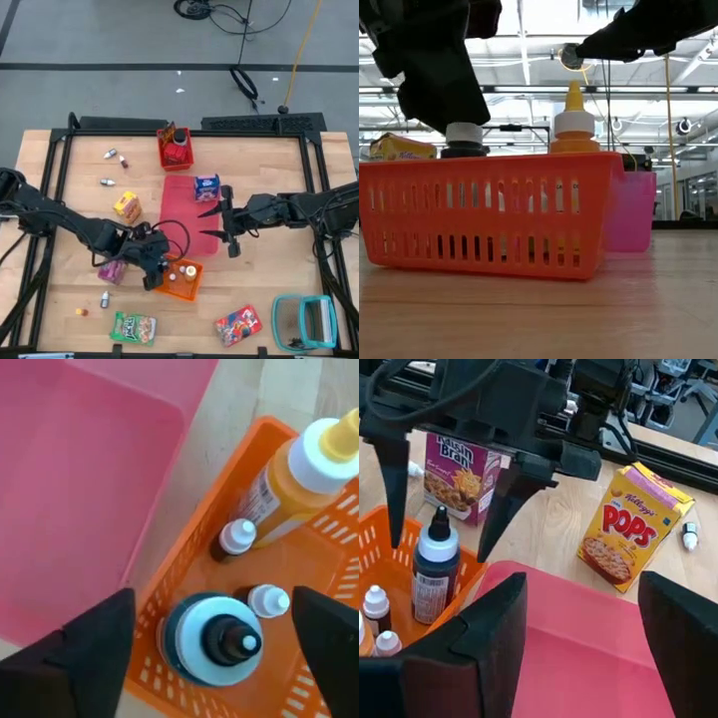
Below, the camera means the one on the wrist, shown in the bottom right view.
Q1. For this image, determine the depth of the bottle at (435, 563). I need it in millimeters. A rough figure will do.
A1. 247 mm

Q2. gripper to the bottle at (435, 563): go left or go right?
A2. left

